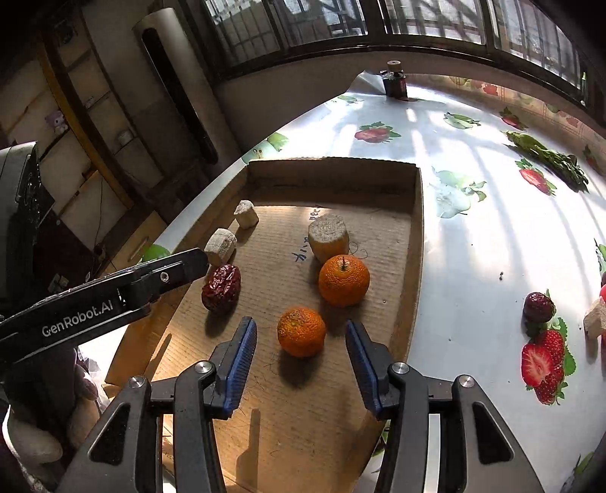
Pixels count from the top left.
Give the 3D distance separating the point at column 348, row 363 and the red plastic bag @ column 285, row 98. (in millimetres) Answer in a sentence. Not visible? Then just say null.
null
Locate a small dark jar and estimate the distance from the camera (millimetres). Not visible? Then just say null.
column 395, row 82, 381 mm
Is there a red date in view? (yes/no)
Yes
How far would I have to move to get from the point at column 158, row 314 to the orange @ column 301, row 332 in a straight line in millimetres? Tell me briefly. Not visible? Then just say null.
Around 146 mm.
